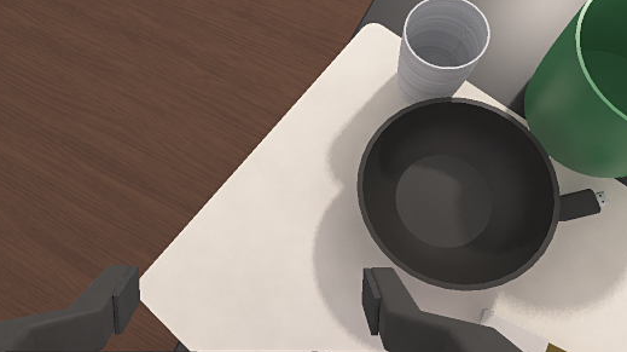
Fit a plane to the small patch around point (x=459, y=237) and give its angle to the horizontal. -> 1 degree
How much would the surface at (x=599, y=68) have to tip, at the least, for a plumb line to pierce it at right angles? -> 0 degrees
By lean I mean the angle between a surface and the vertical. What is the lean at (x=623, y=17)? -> 3 degrees
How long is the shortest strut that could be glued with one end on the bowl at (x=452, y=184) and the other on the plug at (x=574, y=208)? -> 2 centimetres
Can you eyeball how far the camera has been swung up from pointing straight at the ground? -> 14 degrees
